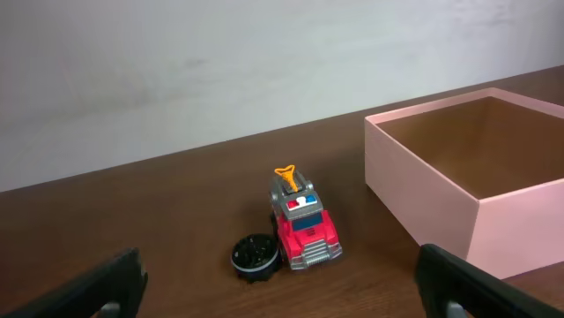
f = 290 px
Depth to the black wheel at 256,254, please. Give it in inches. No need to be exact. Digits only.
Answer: 12
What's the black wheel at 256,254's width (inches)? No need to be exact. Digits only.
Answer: 2
